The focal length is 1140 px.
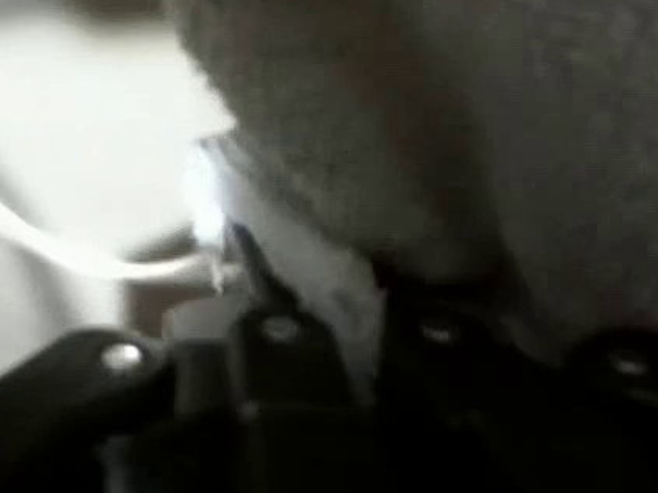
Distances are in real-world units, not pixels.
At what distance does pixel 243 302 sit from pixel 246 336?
0.045 ft

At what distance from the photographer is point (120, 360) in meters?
0.120

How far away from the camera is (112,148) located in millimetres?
205

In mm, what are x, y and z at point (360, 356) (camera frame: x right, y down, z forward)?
(3, 13, 144)

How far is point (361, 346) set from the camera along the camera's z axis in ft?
0.474

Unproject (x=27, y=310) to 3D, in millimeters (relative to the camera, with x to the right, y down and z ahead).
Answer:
(-56, 12, 210)

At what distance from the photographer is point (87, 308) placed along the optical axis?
21.6 centimetres

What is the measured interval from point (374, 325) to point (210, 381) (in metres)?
0.025

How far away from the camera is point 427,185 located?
0.149m

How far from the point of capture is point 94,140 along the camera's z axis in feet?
0.670

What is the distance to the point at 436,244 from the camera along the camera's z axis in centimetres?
15.3

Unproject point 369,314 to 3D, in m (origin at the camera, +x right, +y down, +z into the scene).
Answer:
(0.004, 0.008, 0.144)

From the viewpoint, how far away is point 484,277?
15.6cm

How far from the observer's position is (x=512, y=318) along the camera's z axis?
0.158 meters

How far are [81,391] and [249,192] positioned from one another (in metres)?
0.049
